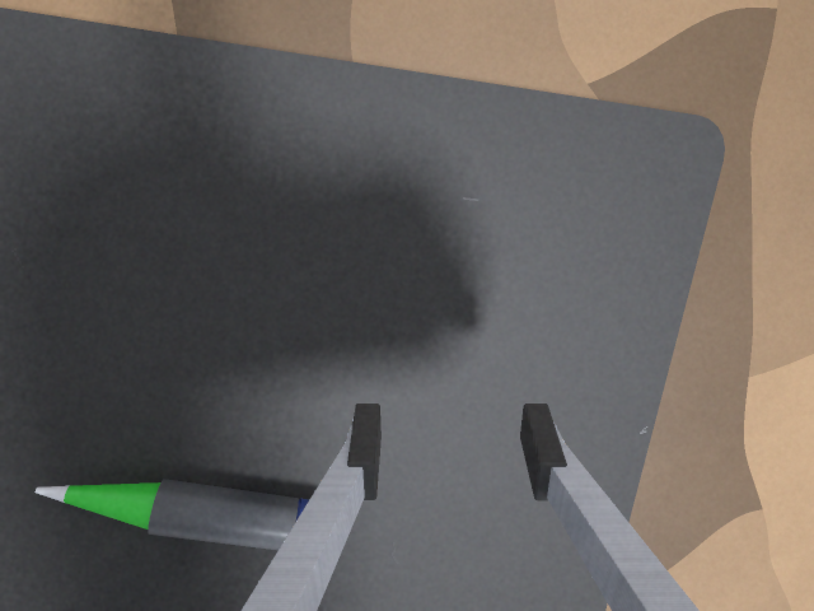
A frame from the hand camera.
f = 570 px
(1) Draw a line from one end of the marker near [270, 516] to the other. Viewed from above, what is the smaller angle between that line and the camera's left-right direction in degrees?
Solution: 15
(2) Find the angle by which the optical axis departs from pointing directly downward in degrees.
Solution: 18
